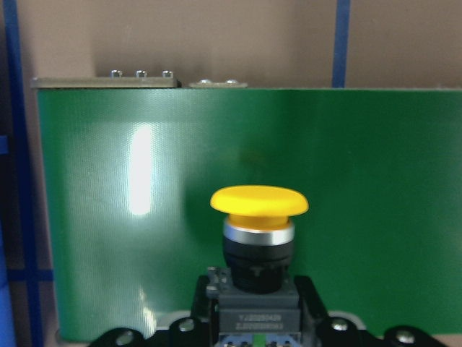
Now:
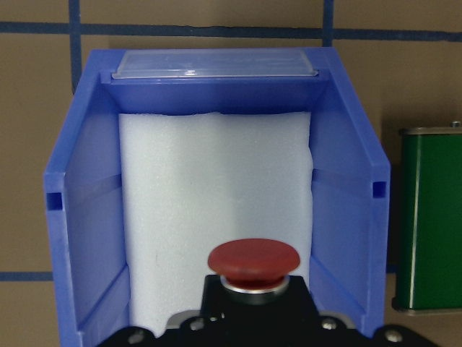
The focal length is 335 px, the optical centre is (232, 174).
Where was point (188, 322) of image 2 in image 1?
on the gripper
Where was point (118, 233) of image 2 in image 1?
out of view
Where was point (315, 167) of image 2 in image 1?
out of view
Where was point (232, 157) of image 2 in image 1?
out of view
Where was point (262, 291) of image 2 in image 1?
moved
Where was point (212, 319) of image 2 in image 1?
on the gripper
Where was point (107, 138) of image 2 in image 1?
out of view
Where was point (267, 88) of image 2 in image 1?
out of view
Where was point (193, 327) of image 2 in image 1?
on the gripper
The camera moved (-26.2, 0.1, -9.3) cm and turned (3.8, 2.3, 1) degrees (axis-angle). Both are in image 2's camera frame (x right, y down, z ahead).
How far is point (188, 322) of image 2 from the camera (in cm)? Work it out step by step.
Same point in image 1: it moves with the camera, so can't triangulate
Depth by eye ~ 11.3 cm
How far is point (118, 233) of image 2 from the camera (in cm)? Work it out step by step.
Same point in image 1: out of view, so can't triangulate
Depth by eye ~ 28.5 cm
